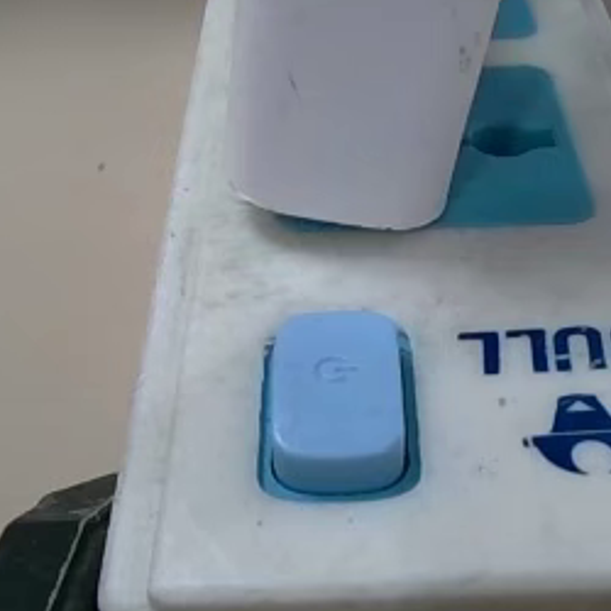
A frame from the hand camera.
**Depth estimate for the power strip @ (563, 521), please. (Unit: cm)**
7.2 cm

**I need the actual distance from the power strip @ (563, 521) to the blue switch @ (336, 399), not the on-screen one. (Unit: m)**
0.020 m

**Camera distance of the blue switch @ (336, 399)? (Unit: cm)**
7.6 cm

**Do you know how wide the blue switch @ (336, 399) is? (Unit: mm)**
11 mm

